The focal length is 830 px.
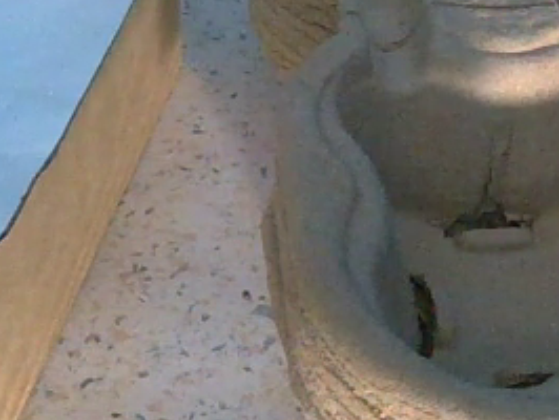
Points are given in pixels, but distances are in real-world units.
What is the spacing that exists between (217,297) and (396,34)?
3.27 inches

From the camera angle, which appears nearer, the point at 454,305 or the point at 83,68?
the point at 454,305

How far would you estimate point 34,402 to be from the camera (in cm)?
19.4

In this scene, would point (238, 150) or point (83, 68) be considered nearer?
point (83, 68)

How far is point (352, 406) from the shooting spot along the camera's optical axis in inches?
5.09

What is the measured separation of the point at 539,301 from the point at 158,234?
10.7cm

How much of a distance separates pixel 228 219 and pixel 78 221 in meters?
0.05

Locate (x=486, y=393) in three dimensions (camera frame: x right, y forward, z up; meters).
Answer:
(0.030, 0.117, -0.027)

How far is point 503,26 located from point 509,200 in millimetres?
40

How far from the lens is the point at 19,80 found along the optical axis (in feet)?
0.70

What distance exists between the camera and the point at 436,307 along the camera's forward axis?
173 millimetres

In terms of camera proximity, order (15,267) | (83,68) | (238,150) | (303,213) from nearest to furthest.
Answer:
(303,213) → (15,267) → (83,68) → (238,150)

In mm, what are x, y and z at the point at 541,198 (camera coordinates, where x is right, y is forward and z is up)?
(62, 190, 3)

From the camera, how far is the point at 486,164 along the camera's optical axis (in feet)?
0.61

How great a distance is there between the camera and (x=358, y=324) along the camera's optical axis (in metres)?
0.12

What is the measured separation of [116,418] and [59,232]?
0.148 ft

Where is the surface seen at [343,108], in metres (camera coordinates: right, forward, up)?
(0.013, 0.164, 0.020)

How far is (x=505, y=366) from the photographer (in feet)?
0.55

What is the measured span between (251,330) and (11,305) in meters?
0.07

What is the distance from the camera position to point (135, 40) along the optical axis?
0.22 meters

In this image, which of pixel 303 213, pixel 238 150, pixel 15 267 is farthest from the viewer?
pixel 238 150

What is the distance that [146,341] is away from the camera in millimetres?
207
